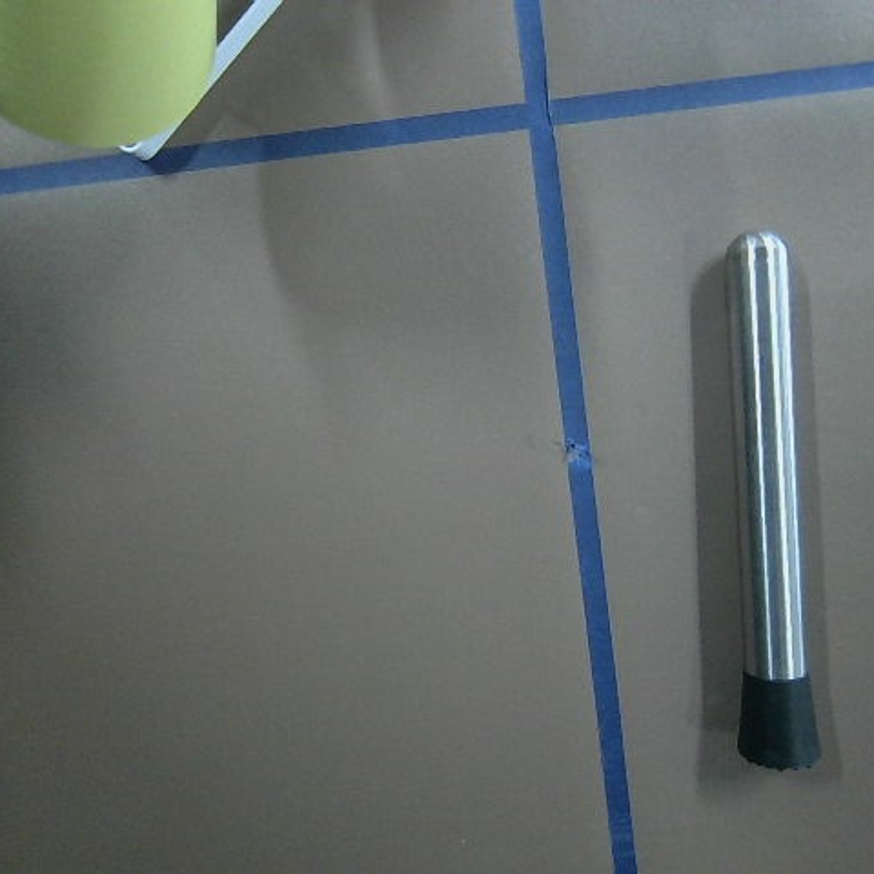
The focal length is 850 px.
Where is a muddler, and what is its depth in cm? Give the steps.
Position in the image: (769, 492)
Edge pixels: (765, 233), (779, 768)
Size in the image = √((779 - 765)² + (768 - 233)²) = 535 px
Real size ≈ 20.9 cm
Distance from the camera = focal length × real size / size in the image = 850 × 20.9 / 535 = 33.2 cm
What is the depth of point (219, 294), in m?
0.34
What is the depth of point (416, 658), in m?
0.35
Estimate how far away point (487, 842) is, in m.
0.36
